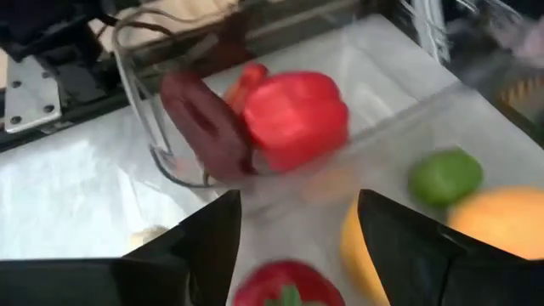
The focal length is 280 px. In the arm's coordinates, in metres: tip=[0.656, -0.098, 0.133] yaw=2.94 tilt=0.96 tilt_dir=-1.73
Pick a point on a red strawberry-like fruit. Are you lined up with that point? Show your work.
Red strawberry-like fruit: at (285, 286)
Where the gripper would land, going straight down: (297, 271)
Gap right in the picture ≈ -0.008 m
Gap up in the picture ≈ -0.022 m
Picture right, in the arm's axes = (cos(yaw), sin(yaw)) = (cos(2.94), sin(2.94)) = (-0.980, 0.200)
Picture up, in the arm's axes = (-sin(yaw), cos(yaw)) = (-0.200, -0.980)
Move = gap right × picture right + gap up × picture up = -0.008 × (-0.980, 0.200) + (-0.022) × (-0.200, -0.980) = (0.012, 0.020) m
Target = tip + move = (0.656, -0.098) + (0.012, 0.020) = (0.668, -0.078) m
Distance to move = √(0.012² + 0.020²) = 0.023 m
Lined up (within 0.02 m)? 0.023 ≥ 0.02, so no
